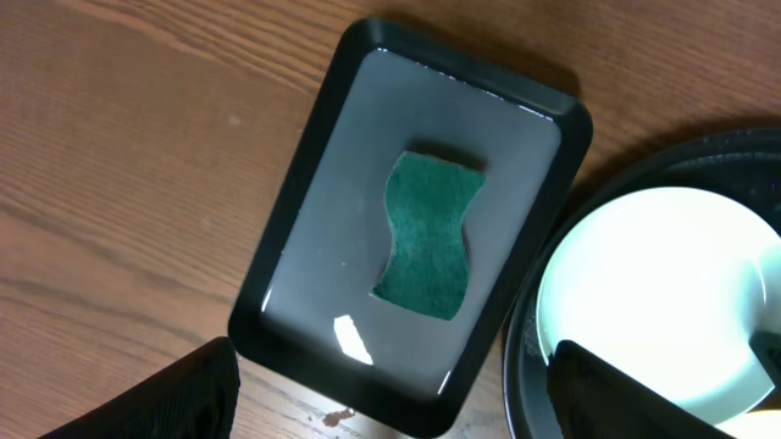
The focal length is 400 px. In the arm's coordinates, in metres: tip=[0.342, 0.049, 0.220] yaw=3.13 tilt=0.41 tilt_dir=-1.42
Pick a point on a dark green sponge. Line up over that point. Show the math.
Dark green sponge: at (432, 187)
Where the gripper would land: (410, 251)
Error right in the picture ~ 0.015 m
Error up in the picture ~ 0.048 m
Picture right, in the arm's axes = (cos(yaw), sin(yaw)) = (cos(3.13), sin(3.13)) = (-1.000, 0.012)
Picture up, in the arm's axes = (-sin(yaw), cos(yaw)) = (-0.012, -1.000)
Move = error right * picture right + error up * picture up = 0.015 * (-1.000, 0.012) + 0.048 * (-0.012, -1.000) = (-0.016, -0.048) m
New position = tip + move = (0.342, 0.049) + (-0.016, -0.048) = (0.326, 0.001) m
Length of the move = sqrt((-0.016)**2 + (-0.048)**2) = 0.051 m
Lined up before the move (within 0.02 m)? 0.051 >= 0.02, so no
